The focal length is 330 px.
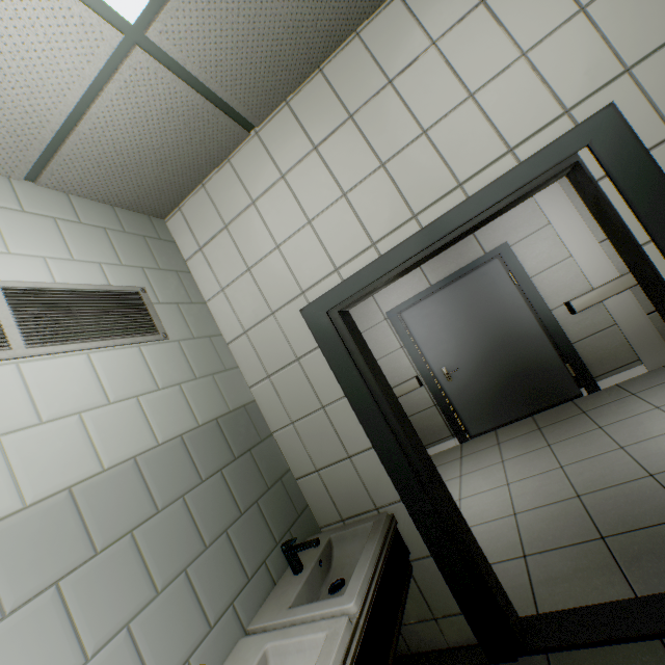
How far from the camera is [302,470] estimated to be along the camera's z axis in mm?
2131

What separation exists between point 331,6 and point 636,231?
1.73 m

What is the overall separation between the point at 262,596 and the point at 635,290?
16.1 feet

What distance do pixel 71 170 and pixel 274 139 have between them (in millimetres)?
1085

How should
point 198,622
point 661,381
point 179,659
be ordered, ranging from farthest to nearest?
point 661,381
point 198,622
point 179,659

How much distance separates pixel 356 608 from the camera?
1.23 metres

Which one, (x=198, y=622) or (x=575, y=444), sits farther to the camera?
(x=575, y=444)

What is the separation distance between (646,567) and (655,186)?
199cm

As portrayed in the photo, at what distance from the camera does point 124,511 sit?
4.19ft

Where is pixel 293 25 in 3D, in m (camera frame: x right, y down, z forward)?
(-0.19, -1.46, 1.58)

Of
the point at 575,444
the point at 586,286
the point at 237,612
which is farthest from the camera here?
the point at 586,286

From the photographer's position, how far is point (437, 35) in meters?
1.63

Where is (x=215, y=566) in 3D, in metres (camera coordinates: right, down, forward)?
(-0.51, 1.03, 1.46)

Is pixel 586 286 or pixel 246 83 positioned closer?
pixel 246 83

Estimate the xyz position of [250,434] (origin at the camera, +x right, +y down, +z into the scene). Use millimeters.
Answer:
(-497, 623, 2025)

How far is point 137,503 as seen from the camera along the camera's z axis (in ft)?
4.36

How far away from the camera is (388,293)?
16.5 ft

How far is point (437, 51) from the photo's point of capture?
1.64 meters

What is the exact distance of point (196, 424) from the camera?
1.75 metres

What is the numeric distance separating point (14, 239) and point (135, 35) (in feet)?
3.25

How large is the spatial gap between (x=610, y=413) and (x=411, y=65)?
12.5 feet

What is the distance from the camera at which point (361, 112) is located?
5.91 feet

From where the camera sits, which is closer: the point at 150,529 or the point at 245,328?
the point at 150,529
